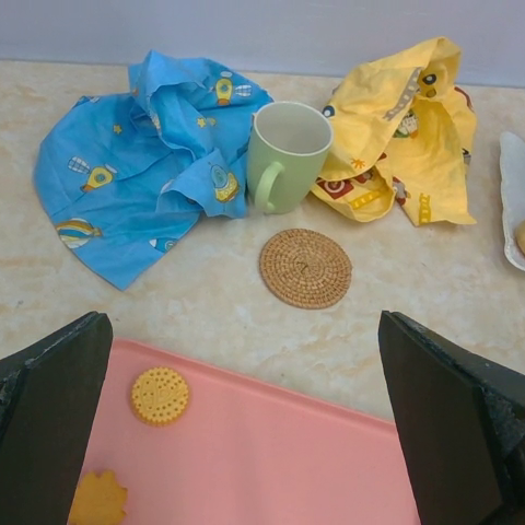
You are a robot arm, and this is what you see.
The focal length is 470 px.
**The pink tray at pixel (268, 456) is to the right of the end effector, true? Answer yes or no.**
yes

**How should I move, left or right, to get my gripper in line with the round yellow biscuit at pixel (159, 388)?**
left

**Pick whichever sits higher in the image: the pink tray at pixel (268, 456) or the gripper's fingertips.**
the gripper's fingertips

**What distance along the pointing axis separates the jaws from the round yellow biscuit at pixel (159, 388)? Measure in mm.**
92 mm

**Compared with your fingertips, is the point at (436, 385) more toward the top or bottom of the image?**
bottom

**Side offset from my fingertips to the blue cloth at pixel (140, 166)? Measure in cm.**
11.4 cm left

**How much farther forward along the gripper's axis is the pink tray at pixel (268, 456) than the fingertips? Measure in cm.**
4.6 cm

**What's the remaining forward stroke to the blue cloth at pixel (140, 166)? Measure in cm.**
33.9 cm

